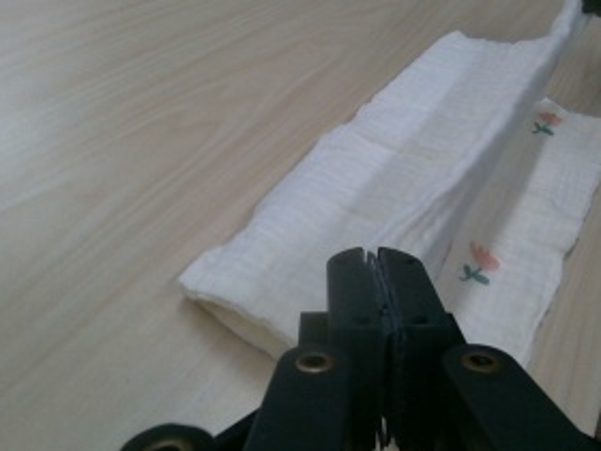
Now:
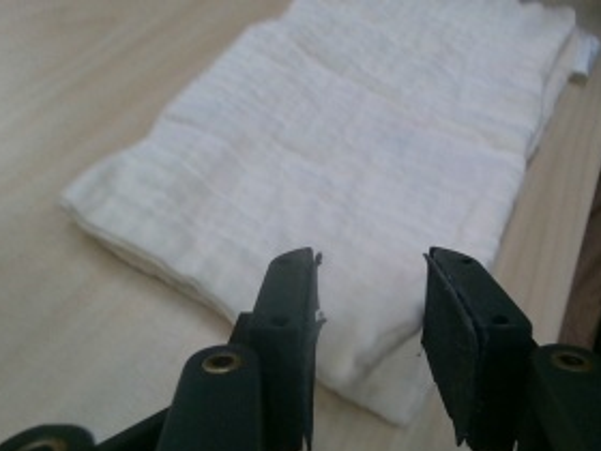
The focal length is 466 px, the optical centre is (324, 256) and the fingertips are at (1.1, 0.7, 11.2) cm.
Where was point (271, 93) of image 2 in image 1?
[345, 176]
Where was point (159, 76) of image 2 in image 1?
[254, 168]
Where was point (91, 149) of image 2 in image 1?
[203, 236]
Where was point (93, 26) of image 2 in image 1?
[201, 129]
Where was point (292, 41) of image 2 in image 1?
[363, 137]
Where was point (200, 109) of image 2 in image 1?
[289, 196]
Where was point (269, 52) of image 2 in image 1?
[343, 148]
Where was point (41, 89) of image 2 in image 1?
[165, 185]
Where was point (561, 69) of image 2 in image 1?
[598, 163]
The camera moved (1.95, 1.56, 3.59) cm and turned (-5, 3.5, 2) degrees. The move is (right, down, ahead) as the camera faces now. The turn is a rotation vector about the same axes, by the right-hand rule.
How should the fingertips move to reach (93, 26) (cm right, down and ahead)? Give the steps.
Same point in image 1: (201, 129)
Lens distortion: small
With the camera's turn undone = (201, 129) rotated by (5, -3.5, -2) degrees = (161, 86)
Shift in x = 161 - 93 = 68 px
Pixels from centre = 161 - 324 = -163 px
Depth = (focal length * move right - pixels from centre * move ahead) / shift = (466 * 1.95 - (-163) * 3.59) / 68 = (908.7 - (-585.17)) / 68 = 1493.87 / 68 = 22.0 cm
Right of the camera: about -11.1 cm
Down from the camera: about -10.9 cm
Offset = (right, down, depth) - fingertips = (-11.1, -10.9, 22.0) - (1.1, 0.7, 11.2) = (-12.2, -11.6, 10.8) cm
Would closing now pinch that exact spot? no
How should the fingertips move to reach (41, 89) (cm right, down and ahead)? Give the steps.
Same point in image 1: (165, 185)
Lens distortion: small
With the camera's turn undone = (165, 185) rotated by (5, -3.5, -2) degrees = (126, 147)
Shift in x = 126 - 41 = 85 px
Pixels from centre = 126 - 324 = -198 px
Depth = (focal length * move right - pixels from centre * move ahead) / shift = (466 * 1.95 - (-198) * 3.59) / 85 = (908.7 - (-710.82)) / 85 = 1619.52 / 85 = 19.1 cm
Right of the camera = (x - centre x) * depth / focal length = (41 - 324) * 19.1 / 466 = -11.6 cm
Down from the camera = (y - centre y) * depth / focal length = (89 - 256) * 19.1 / 466 = -6.8 cm
Offset = (right, down, depth) - fingertips = (-11.6, -6.8, 19.1) - (1.1, 0.7, 11.2) = (-12.7, -7.5, 7.9) cm
Would closing now pinch that exact spot? no
